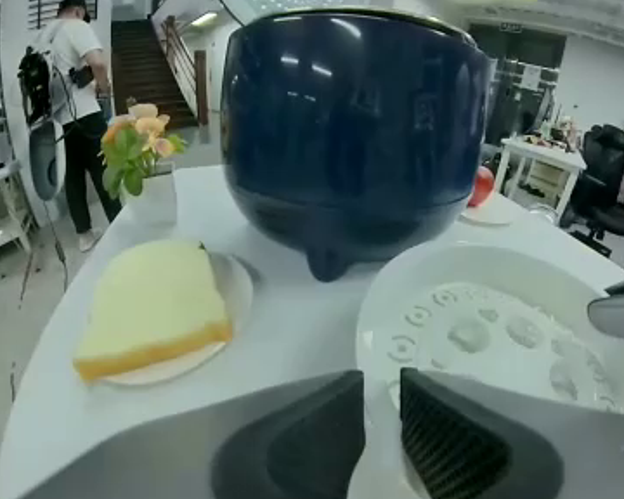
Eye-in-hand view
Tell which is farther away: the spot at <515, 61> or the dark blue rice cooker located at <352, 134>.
Probably the spot at <515, 61>.

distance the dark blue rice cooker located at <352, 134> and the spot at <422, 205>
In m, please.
Close to 0.082 m.

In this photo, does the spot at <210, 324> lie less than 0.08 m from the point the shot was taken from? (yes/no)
No

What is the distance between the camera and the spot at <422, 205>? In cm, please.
It's about 20.1 cm away.

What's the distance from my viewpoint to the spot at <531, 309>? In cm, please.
Around 14.4 cm.

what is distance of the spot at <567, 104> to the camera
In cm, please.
About 258.8 cm from the camera.

